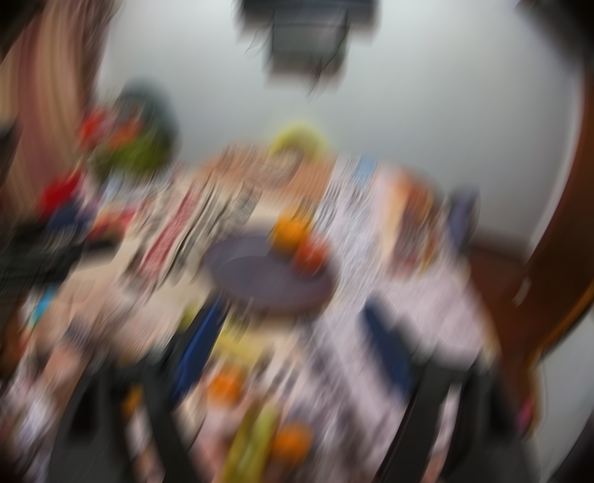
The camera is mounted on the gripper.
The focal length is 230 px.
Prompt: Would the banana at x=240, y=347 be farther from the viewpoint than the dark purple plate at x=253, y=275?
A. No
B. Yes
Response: A

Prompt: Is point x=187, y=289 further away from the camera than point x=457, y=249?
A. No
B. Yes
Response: A

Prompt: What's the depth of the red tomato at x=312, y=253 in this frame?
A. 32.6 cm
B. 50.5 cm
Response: A

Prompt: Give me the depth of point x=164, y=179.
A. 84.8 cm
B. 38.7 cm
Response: A

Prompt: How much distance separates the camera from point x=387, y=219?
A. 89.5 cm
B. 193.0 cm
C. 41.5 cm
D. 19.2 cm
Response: C

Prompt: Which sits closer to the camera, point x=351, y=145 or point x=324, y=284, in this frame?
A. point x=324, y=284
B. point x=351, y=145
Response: A

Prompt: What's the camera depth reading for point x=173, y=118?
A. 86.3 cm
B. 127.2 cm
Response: B

